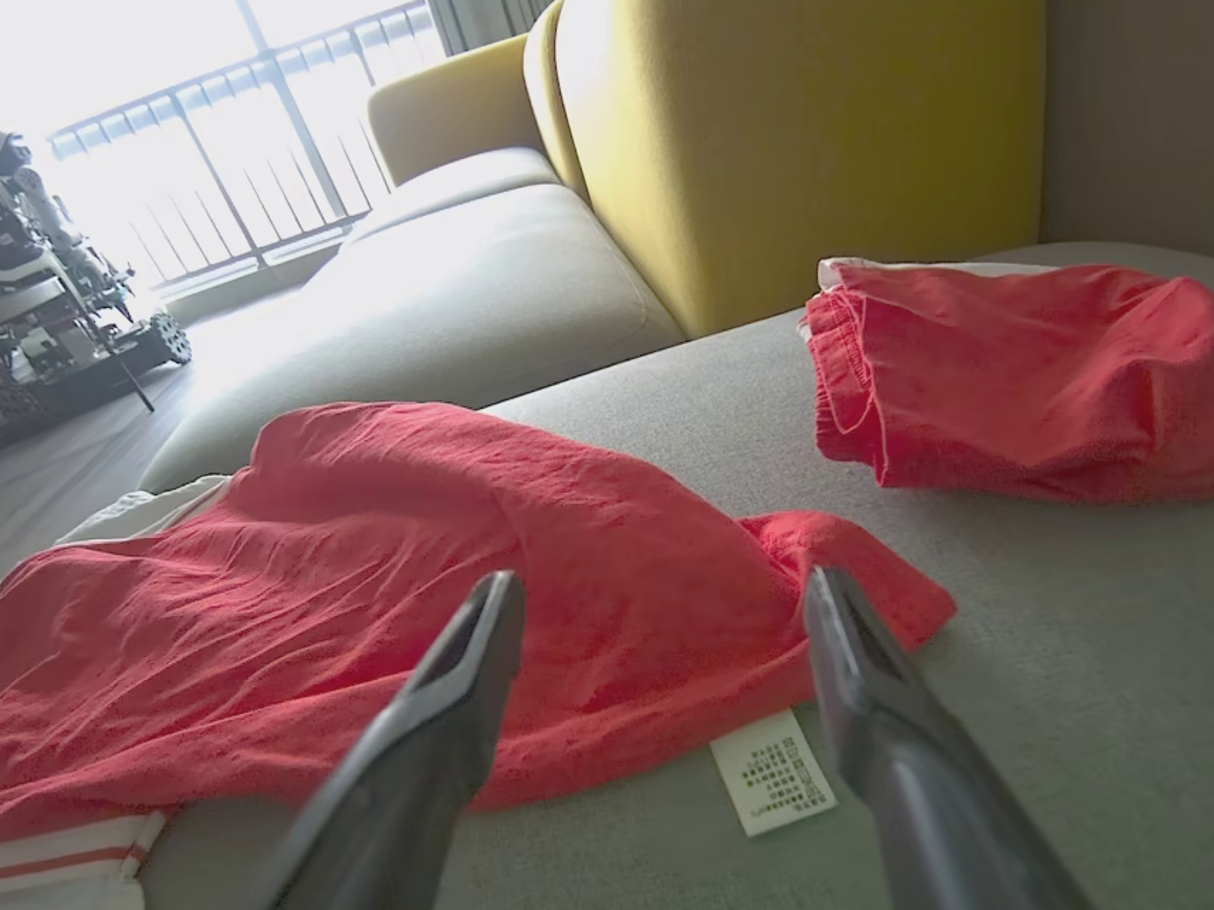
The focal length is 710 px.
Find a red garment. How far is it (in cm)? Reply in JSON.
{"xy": [1058, 386], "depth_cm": 24.2}
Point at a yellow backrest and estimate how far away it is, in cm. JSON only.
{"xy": [800, 100], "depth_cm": 49.9}
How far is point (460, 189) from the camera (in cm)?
166.6
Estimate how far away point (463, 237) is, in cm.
107.7
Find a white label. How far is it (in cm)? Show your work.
Pixel: (768, 767)
Edges: (751, 725), (792, 821)
Apparent span = sqrt((792 - 751)^2 + (821 - 725)^2) = 104 px
Physical span ≈ 2.7 cm
Distance = focal length * physical span / apparent span = 710 * 2.7 / 104 = 18.4 cm
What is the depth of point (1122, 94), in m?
0.452
